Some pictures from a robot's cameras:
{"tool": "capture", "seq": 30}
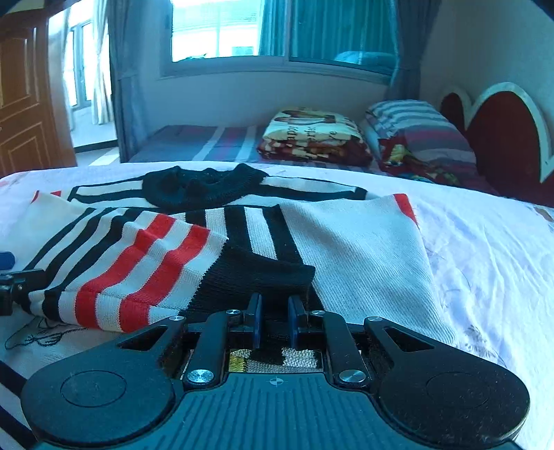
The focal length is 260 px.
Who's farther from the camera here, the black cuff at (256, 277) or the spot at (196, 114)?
The spot at (196, 114).

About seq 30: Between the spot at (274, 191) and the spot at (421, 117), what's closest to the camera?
The spot at (274, 191).

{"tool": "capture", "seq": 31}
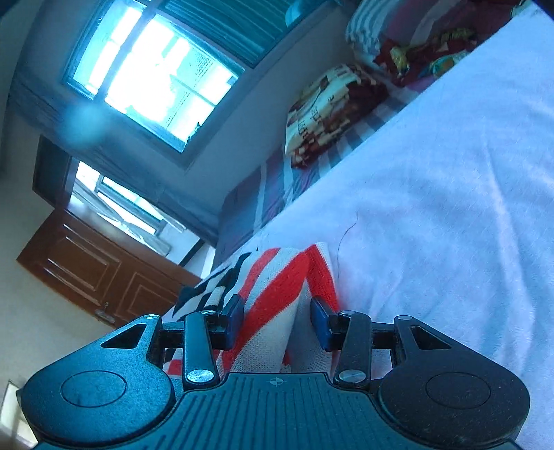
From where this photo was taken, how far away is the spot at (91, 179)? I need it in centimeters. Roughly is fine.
329 cm.

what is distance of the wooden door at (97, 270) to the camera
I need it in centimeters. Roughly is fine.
193 cm.

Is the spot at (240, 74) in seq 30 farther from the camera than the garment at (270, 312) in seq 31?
Yes.

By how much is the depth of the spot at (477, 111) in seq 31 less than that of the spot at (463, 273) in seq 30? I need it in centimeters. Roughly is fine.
7 cm.

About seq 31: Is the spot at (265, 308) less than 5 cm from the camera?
No.

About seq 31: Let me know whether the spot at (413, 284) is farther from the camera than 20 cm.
No.

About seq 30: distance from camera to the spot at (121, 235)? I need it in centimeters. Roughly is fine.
20 cm.

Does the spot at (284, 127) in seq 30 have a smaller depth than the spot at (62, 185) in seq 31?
Yes.

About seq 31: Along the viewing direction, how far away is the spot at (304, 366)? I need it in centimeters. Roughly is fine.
12 cm.

